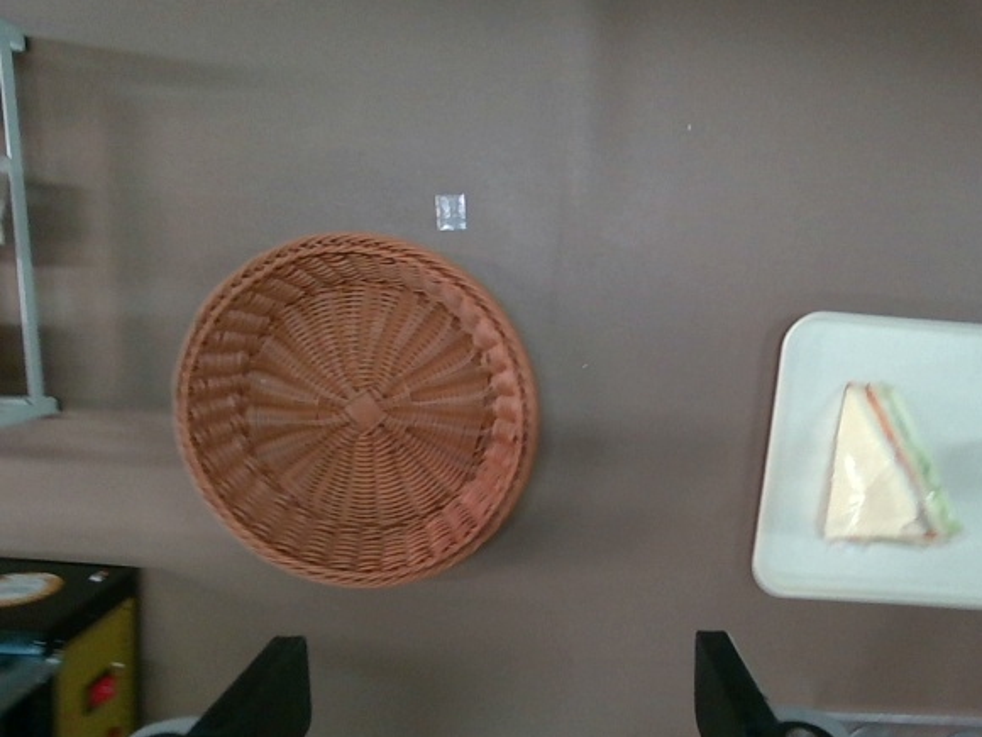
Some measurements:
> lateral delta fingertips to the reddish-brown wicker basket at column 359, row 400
Roughly 0.149 meters to the left.
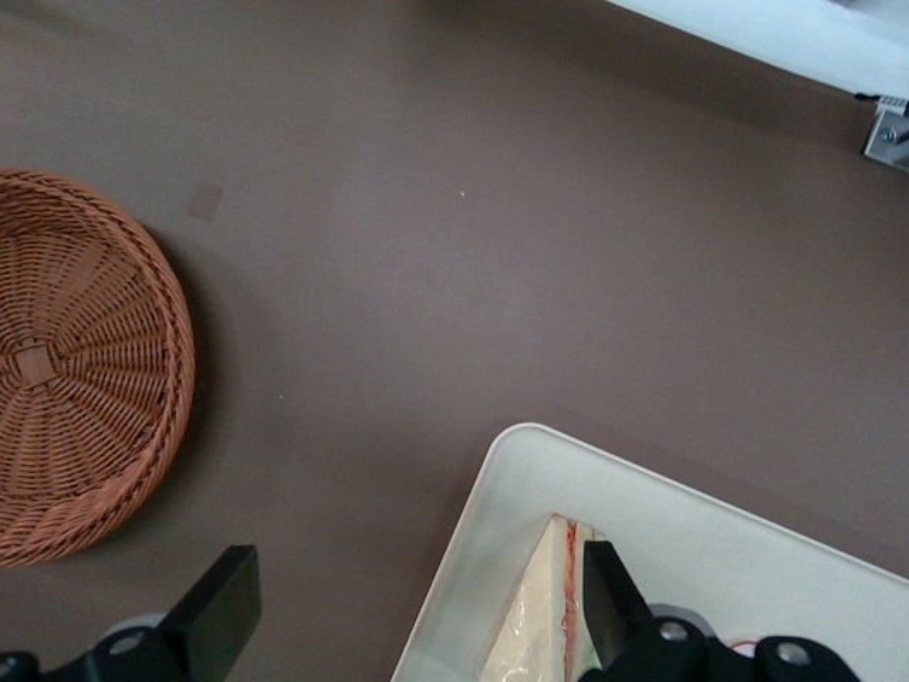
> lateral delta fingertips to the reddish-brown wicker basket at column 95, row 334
Roughly 0.280 meters to the left.
